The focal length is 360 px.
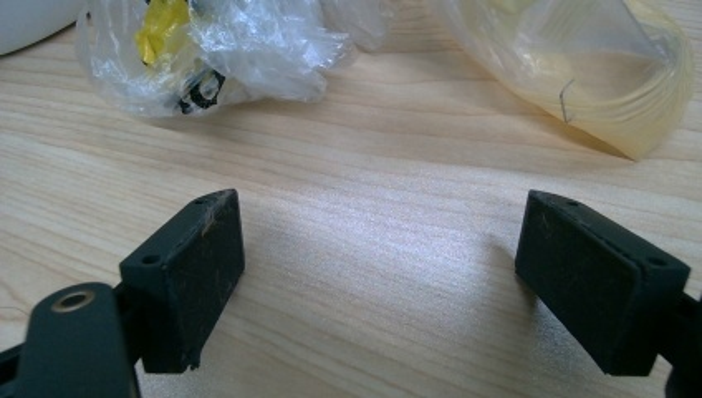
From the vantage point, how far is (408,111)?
128 mm

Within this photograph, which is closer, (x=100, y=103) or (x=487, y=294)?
(x=487, y=294)

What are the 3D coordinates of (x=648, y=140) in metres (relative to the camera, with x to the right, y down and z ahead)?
(0.094, -0.018, 0.113)

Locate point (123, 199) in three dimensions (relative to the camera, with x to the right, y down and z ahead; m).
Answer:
(-0.071, 0.000, 0.112)

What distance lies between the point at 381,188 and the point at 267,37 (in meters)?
0.057

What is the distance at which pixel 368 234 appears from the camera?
0.106 metres

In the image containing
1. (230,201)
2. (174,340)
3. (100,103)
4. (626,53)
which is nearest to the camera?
(174,340)

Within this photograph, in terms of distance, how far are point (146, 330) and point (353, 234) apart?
0.058 meters

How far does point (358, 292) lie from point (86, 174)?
0.096 m

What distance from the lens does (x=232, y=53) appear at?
104 millimetres

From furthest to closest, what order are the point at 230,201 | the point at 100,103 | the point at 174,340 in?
the point at 100,103, the point at 230,201, the point at 174,340

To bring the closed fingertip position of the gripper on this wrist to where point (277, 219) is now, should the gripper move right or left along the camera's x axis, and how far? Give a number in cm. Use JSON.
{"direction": "left", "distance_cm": 3.1}

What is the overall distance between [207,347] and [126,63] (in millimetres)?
90

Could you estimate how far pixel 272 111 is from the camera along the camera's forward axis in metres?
0.128

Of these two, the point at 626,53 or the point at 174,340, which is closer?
the point at 174,340

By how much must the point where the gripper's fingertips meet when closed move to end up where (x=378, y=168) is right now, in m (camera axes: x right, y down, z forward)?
(0.000, -0.016, 0.005)

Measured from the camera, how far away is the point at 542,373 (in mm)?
88

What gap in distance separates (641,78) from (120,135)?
0.168 metres

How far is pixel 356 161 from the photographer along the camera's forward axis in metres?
0.118

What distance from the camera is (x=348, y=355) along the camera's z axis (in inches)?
3.57

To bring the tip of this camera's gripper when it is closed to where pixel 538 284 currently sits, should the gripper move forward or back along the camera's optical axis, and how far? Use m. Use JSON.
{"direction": "back", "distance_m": 0.030}

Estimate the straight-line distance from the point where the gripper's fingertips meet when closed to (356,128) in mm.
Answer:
34

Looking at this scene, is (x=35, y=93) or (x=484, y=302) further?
(x=35, y=93)

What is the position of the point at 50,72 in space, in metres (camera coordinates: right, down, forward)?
(-0.115, -0.049, 0.138)

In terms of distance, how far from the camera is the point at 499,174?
4.55 inches

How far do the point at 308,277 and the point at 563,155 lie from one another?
0.092 m

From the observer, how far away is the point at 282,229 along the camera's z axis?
10.7cm
